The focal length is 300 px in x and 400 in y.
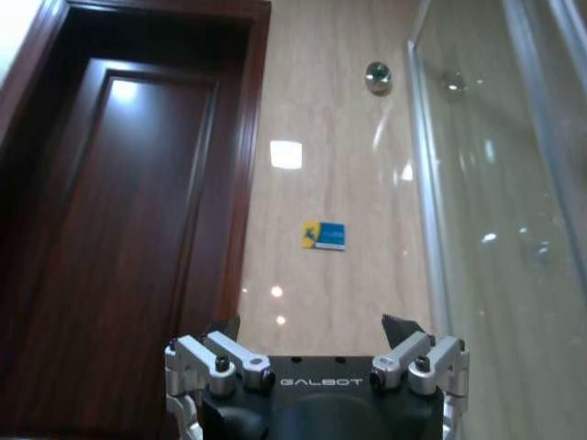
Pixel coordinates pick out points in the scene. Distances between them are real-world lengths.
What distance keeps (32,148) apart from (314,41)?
1029 millimetres

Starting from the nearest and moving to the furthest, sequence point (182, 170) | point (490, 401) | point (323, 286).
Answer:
1. point (490, 401)
2. point (323, 286)
3. point (182, 170)

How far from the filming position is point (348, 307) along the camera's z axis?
2.700 ft

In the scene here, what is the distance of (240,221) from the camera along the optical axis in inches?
33.73

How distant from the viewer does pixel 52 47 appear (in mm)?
1092

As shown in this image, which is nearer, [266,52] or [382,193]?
[382,193]

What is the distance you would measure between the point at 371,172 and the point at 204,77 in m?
0.726

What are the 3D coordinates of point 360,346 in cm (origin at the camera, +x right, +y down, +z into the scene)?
(16.8, 24.6, 79.2)

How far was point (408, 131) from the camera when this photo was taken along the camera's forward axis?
100.0 centimetres

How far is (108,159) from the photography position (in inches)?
42.01

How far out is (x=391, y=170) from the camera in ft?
3.132

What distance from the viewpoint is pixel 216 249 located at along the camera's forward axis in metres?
0.970

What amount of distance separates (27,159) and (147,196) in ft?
1.359

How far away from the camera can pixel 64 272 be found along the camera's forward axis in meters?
0.938

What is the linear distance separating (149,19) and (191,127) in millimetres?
368

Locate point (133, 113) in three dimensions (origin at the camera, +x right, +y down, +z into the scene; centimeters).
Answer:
(-62.4, -31.2, 114.0)

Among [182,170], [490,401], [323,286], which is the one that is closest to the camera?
[490,401]

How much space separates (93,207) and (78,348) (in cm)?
34.4

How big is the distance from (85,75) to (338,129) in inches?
40.19

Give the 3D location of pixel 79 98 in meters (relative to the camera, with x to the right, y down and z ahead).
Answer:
(-0.840, -0.358, 1.152)

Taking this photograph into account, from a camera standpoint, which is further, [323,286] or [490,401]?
[323,286]

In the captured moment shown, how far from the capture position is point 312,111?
3.345ft

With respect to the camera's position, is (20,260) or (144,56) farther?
(144,56)
